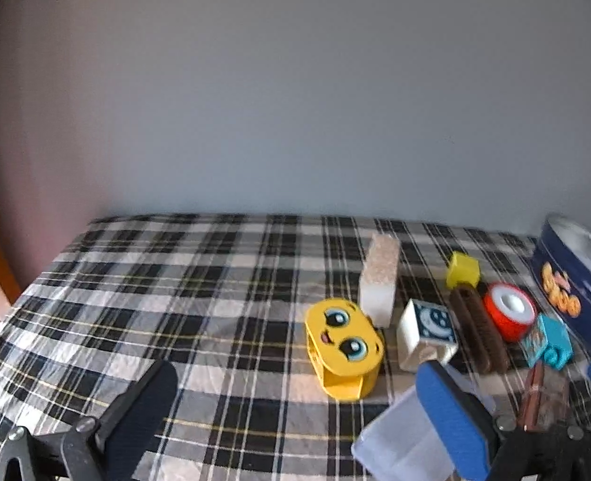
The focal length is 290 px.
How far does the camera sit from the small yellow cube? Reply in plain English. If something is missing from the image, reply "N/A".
Estimated at 23.6 centimeters.

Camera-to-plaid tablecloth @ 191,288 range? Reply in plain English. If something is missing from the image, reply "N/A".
The camera is 24.4 centimeters from the plaid tablecloth @ 191,288.

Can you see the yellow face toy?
Yes

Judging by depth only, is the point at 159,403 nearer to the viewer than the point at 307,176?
Yes

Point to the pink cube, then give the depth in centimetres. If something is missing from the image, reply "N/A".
N/A

